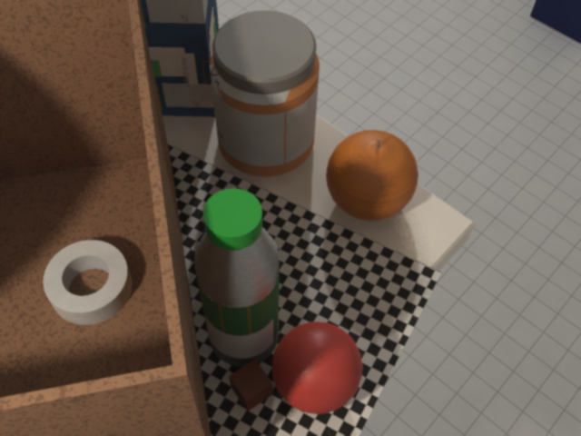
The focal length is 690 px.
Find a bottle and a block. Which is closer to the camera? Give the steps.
Bottle: pixel (238, 279), depth ≈ 37.3 cm
Block: pixel (251, 385), depth ≈ 43.8 cm
Depths: 37.3 < 43.8
Closer: bottle
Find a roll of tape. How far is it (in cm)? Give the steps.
Position in the image: (78, 263)
Edges: (50, 301), (126, 263)
Apparent size = √((126 − 50)² + (301 − 263)²) = 85 px
Physical size ≈ 5.5 cm
Depth = focal length × physical size / apparent size = 690 × 5.5 / 85 = 44.6 cm
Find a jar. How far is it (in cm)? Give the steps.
Position in the image: (265, 92)
Edges: (264, 10), (264, 175)
Apparent size = 175 − 10 = 165 px
Physical size ≈ 12.4 cm
Depth = focal length × physical size / apparent size = 690 × 12.4 / 165 = 51.9 cm
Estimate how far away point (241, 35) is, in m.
0.49
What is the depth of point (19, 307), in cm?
48.4
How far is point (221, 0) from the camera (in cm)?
202.7
